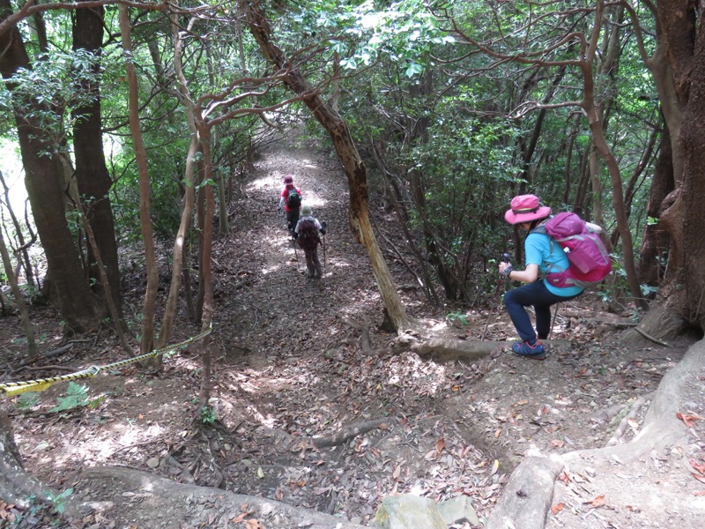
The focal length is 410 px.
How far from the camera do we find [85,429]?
419 centimetres

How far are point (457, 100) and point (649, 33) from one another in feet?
9.48

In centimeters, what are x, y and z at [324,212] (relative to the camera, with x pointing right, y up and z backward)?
(-105, 196, -1575)

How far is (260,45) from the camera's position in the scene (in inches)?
233

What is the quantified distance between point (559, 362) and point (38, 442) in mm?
5254

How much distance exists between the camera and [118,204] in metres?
9.37

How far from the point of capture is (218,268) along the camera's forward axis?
11758 millimetres

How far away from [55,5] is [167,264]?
26.0 ft

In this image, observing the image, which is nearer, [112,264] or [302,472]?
[302,472]

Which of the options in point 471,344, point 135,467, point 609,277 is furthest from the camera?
point 609,277

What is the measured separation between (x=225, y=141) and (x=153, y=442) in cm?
850

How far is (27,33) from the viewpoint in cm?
727

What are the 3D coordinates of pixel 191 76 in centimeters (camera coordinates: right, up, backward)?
(-336, 393, -866)

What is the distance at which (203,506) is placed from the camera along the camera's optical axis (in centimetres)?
312

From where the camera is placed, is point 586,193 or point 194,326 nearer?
point 194,326

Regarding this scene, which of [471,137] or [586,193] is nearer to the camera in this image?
[471,137]

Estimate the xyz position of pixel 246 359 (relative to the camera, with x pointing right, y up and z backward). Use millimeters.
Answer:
(-1953, -1742, -7629)

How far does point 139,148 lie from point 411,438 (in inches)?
182

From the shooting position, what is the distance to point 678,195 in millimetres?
4199

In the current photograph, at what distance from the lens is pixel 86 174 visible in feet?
23.8

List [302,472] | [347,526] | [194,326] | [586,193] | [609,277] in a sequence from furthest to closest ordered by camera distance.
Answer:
[586,193]
[194,326]
[609,277]
[302,472]
[347,526]

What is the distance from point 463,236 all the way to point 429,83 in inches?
131

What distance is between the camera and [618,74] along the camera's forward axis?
8.34m
